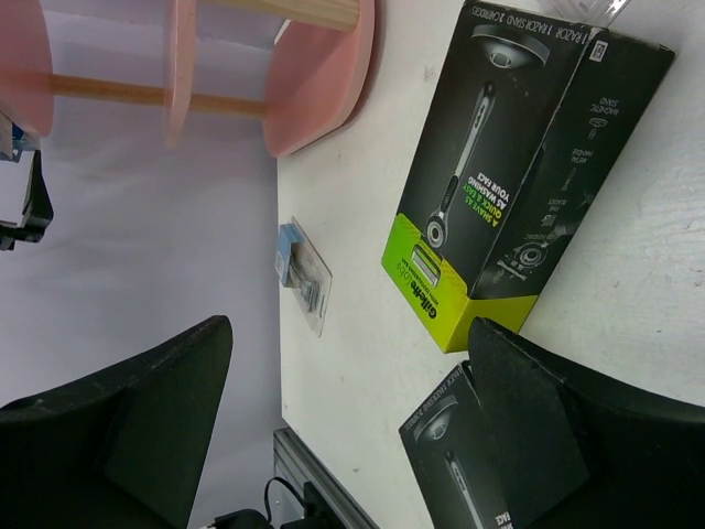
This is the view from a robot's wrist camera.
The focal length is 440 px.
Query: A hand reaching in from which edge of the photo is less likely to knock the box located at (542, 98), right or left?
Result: left
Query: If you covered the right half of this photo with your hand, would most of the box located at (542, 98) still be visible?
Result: no
